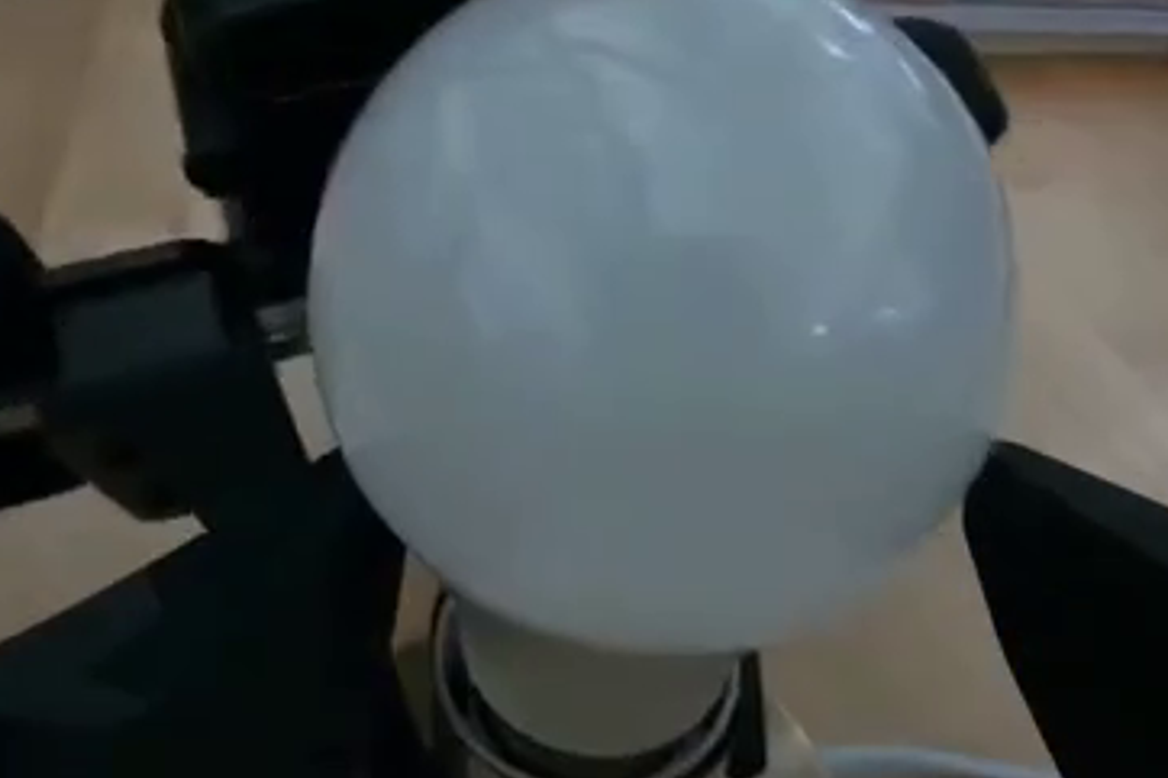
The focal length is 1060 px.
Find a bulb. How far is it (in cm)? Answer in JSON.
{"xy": [659, 237], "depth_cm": 7.3}
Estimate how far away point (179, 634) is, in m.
0.07
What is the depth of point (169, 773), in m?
0.06
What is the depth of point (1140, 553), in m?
0.08
